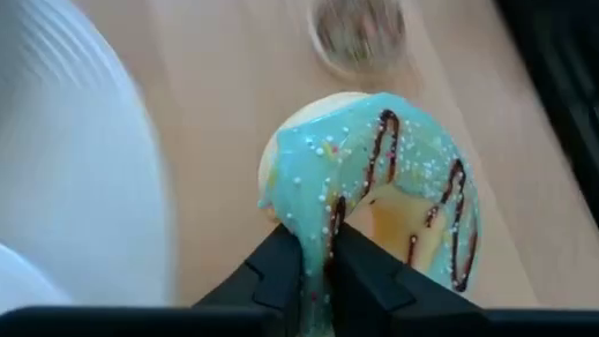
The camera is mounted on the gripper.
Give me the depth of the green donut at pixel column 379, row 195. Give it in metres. 0.098
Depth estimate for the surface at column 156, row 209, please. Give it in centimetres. 16.4
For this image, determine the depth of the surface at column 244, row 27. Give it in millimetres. 194
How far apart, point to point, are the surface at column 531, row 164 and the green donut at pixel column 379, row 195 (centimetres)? 13.9
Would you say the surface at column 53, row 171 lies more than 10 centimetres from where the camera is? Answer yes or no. Yes.
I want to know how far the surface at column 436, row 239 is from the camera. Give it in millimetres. 104
